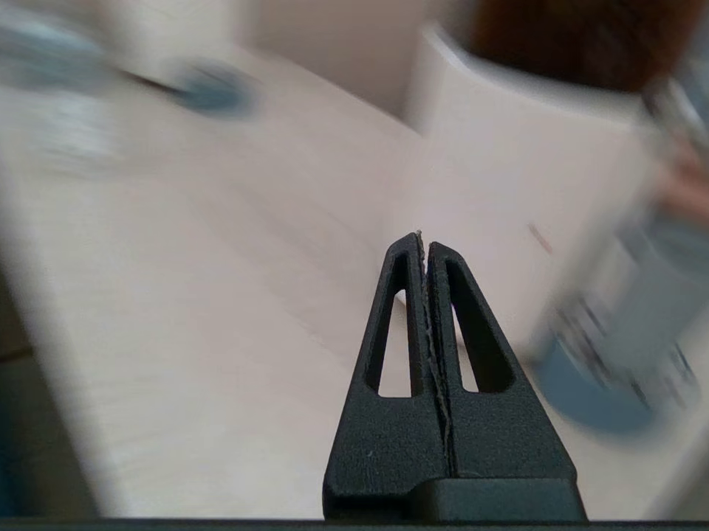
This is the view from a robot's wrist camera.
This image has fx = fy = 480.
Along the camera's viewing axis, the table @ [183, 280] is fifty centimetres out.
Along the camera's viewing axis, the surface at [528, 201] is thirty-seven centimetres out.
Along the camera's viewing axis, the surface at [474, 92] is thirty-six centimetres out.
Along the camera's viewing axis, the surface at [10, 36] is ninety-seven centimetres out.
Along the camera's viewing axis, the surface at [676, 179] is thirty-six centimetres out.
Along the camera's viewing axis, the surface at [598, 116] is thirty-two centimetres out.
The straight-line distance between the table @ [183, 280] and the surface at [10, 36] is eighty-two centimetres.
